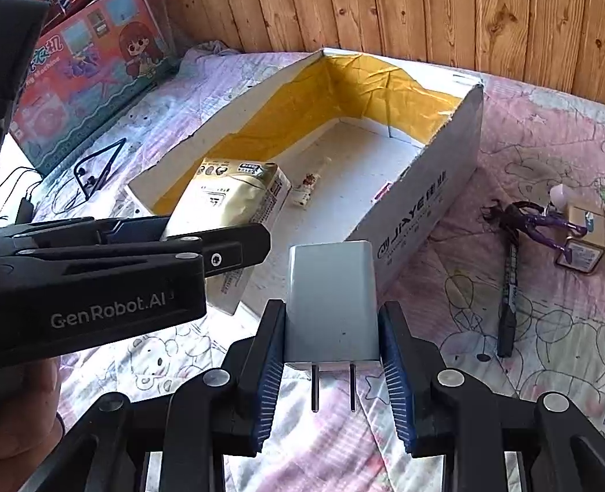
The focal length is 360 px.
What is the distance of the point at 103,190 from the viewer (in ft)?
1.78

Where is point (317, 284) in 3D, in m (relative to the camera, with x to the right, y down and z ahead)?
(0.005, 0.012, 0.116)

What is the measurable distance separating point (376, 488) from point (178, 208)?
0.24 metres

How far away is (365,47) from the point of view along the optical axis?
0.60 metres

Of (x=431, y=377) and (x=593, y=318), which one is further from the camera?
(x=593, y=318)

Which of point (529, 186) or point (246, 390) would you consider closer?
point (246, 390)

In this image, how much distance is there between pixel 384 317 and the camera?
11.0 centimetres

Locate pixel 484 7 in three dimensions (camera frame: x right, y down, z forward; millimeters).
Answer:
(284, -376, 417)

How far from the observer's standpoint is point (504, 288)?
0.923 feet

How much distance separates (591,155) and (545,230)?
177mm

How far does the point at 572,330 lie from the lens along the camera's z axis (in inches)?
9.55

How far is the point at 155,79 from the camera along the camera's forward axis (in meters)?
0.83

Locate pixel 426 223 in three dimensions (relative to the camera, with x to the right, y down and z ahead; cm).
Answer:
(11.4, -2.0, 31.4)

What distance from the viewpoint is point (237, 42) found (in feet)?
2.49

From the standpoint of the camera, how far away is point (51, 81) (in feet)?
2.02

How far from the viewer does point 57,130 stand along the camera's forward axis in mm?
678

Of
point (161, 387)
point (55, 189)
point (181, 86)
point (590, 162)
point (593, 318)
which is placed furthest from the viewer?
point (181, 86)

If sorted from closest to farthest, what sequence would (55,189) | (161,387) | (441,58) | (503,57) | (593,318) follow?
(593,318)
(161,387)
(503,57)
(441,58)
(55,189)

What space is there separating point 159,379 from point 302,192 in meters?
0.26

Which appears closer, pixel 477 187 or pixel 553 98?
pixel 477 187

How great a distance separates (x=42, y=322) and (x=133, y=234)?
109 mm

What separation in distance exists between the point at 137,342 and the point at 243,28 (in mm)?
710

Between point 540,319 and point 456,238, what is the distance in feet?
0.39
